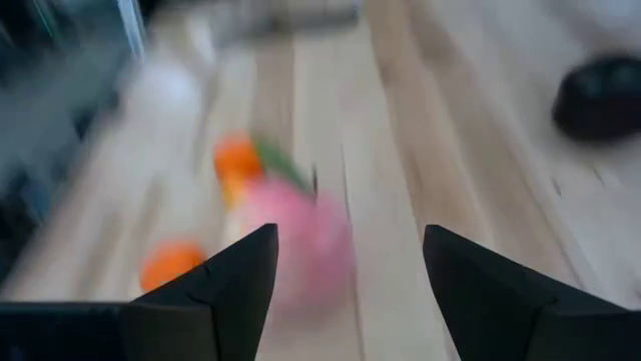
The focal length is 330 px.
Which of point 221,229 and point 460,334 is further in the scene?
point 221,229

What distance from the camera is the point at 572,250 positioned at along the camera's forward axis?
0.187 m

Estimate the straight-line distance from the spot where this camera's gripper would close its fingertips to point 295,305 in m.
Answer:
0.071

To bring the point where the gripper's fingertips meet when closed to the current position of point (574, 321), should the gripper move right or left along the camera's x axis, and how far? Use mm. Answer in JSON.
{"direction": "right", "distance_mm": 29}

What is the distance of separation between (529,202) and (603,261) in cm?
4.9

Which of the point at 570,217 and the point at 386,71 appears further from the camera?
the point at 386,71

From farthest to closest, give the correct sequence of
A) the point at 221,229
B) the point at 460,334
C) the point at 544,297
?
the point at 221,229 → the point at 460,334 → the point at 544,297

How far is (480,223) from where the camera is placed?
20.8 cm

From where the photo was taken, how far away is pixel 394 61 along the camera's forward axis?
1.086ft

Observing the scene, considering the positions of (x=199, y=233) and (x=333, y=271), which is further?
(x=199, y=233)

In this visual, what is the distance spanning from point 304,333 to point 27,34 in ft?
2.236

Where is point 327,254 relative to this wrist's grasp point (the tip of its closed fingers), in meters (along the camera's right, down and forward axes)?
(-0.008, 0.016, 0.049)

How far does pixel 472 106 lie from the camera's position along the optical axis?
0.271m

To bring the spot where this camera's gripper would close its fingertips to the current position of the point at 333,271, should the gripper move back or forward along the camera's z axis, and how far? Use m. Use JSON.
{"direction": "forward", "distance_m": 0.054}

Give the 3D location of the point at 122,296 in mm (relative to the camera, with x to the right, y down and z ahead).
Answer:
(-143, 80, 231)

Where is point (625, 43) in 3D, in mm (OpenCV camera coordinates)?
(259, -120, 278)

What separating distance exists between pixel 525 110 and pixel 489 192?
3.44 inches

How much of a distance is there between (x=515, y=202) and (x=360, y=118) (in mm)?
140

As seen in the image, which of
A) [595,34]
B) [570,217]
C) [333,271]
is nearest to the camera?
[333,271]

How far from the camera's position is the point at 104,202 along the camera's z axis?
0.295 meters

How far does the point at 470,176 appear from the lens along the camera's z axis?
231 mm

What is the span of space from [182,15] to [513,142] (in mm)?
520

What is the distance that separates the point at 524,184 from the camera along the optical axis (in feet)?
0.717

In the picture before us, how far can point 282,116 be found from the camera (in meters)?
0.314

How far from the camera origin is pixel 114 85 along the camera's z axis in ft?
1.395

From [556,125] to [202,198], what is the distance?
0.271 m

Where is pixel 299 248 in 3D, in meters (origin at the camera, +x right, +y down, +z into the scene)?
(-0.010, 0.030, 0.151)
